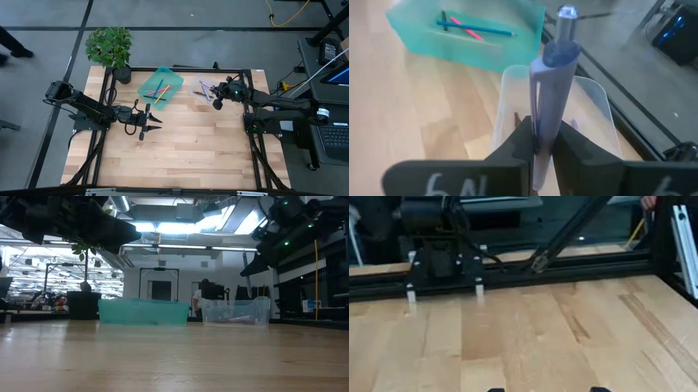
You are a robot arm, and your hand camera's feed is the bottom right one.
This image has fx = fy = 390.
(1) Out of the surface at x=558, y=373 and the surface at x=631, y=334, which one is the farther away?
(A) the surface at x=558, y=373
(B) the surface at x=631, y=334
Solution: (B) the surface at x=631, y=334
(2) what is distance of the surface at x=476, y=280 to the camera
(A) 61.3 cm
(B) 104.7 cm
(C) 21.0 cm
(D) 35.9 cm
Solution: (A) 61.3 cm
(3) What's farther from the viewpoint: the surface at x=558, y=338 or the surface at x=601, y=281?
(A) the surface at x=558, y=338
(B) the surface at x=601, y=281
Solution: (B) the surface at x=601, y=281
